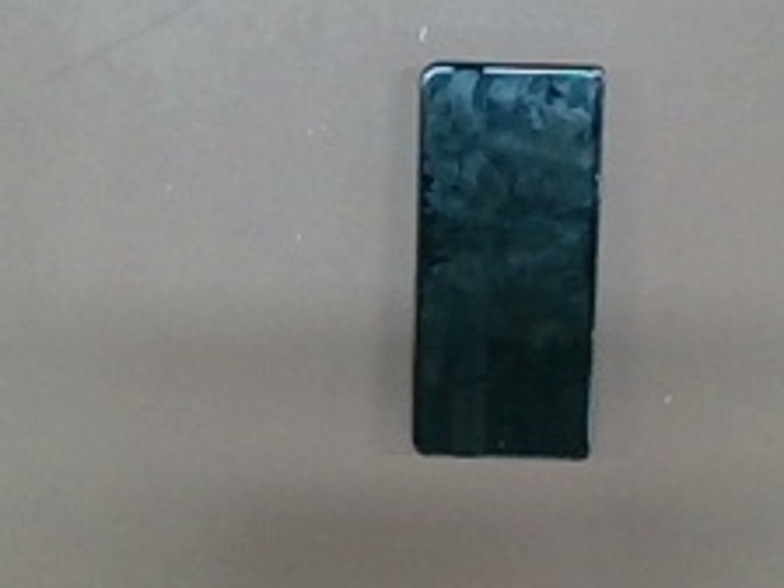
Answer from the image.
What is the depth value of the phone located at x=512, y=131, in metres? 0.531 metres.
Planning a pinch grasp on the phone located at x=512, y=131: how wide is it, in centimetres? 7.1 centimetres.
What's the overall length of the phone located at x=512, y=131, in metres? 0.155 metres.
